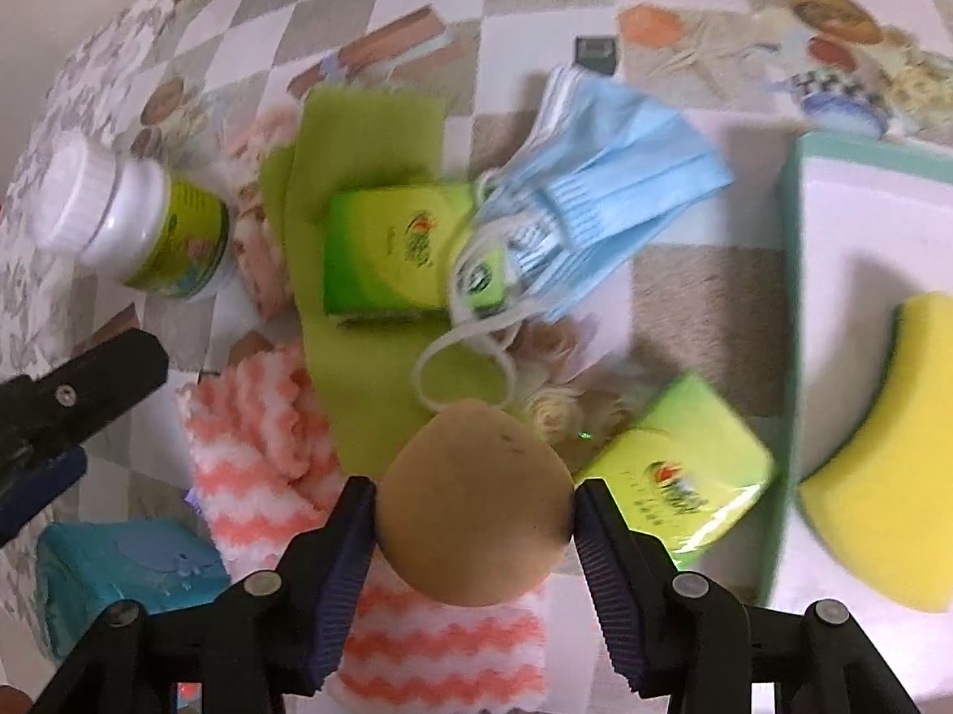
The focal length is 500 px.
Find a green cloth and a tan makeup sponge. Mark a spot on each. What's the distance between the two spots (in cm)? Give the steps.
Green cloth: pixel (360, 139), depth ≈ 17.0 cm
Tan makeup sponge: pixel (476, 497), depth ≈ 10.4 cm
Difference in the image plane ≈ 11.9 cm
Depth difference = 17.0 − 10.4 = 6.6 cm
Distance = √(difference in the image plane² + depth difference²) = √(11.9² + 6.6²) = 13.6 cm
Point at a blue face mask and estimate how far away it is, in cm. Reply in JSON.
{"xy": [612, 165], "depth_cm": 14.2}
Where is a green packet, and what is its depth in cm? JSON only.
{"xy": [688, 468], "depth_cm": 13.4}
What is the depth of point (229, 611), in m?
0.066
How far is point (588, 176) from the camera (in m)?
0.141
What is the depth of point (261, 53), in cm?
25.2
